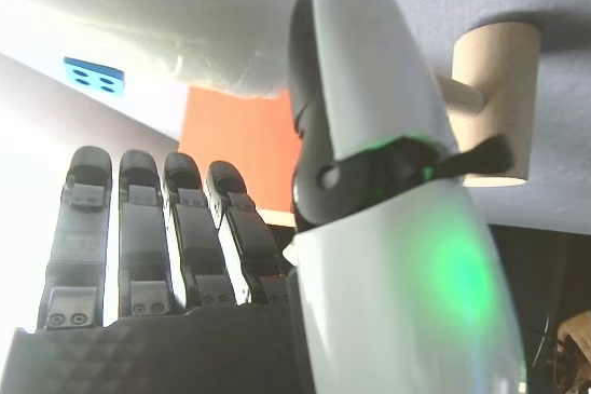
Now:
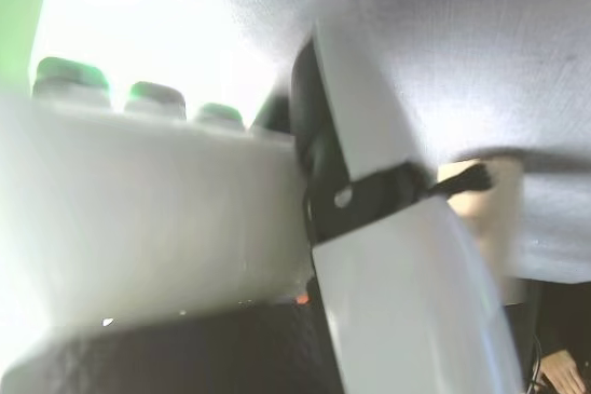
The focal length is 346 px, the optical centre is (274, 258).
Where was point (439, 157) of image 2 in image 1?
[456, 31]
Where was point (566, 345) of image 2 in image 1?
out of view
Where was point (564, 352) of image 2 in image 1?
out of view
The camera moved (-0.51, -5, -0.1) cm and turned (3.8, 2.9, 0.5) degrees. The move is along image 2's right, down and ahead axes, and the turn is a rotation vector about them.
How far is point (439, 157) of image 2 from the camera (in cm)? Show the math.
Match in image 1: (456, 31)
Lens distortion: too large to triangulate
Estimated depth: about 18.1 cm
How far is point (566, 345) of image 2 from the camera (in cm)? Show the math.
Match in image 1: out of view, so can't triangulate
Estimated depth: about 79.0 cm
